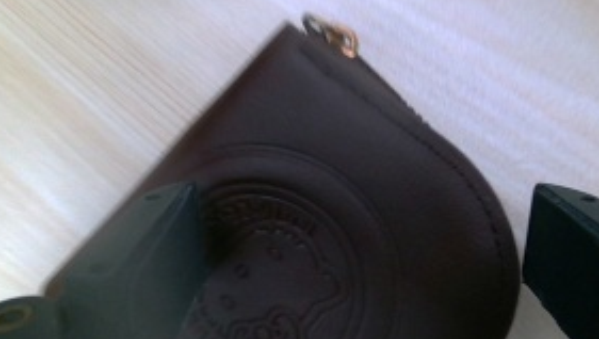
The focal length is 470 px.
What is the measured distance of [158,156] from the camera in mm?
142

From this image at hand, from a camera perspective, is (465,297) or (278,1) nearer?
(465,297)

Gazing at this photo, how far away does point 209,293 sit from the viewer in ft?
0.35

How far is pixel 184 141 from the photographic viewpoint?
4.31 inches

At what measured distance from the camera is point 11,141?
0.499 ft

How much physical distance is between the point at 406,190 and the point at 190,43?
80 mm

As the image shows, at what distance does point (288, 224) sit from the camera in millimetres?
102

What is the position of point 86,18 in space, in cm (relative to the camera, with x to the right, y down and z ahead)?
(-6.5, -4.6, 14.5)

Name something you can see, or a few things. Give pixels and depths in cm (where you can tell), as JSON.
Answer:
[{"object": "small metal zip ring", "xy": [331, 33]}, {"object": "pouch", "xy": [340, 246], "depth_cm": 10.0}]

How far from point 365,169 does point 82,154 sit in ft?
0.31

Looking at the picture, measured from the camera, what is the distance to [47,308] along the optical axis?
0.07 meters

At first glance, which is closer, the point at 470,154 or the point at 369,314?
the point at 369,314

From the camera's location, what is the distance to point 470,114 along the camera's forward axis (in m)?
0.12

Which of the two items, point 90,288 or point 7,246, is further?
point 7,246

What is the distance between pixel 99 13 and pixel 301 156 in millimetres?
87

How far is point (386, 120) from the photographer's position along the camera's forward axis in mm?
96

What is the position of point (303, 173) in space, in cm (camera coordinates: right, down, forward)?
(0.1, 0.1, 10.1)
